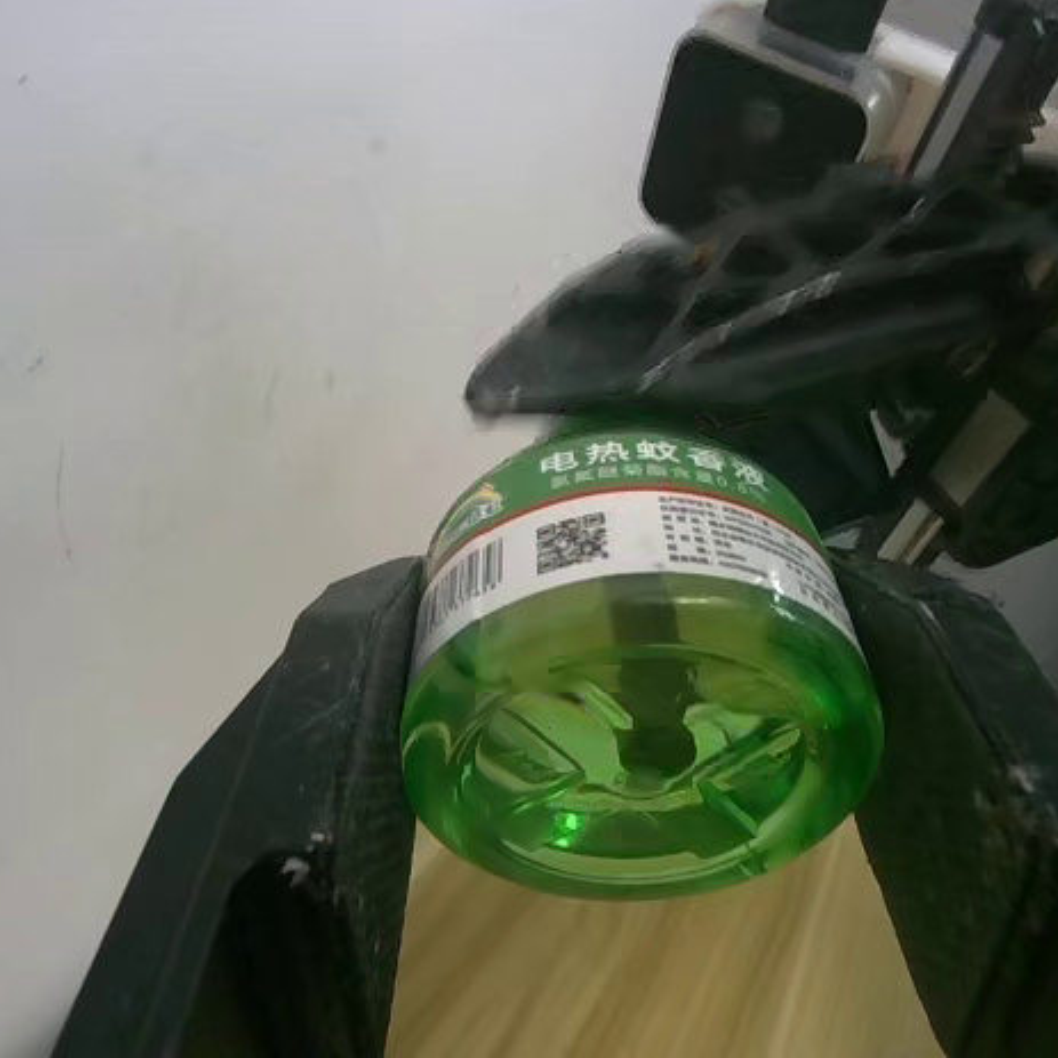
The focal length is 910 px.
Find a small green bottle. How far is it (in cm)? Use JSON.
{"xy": [643, 716], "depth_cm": 7.6}
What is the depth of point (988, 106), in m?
0.12
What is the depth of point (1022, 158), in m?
0.12
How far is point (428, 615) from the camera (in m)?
0.08
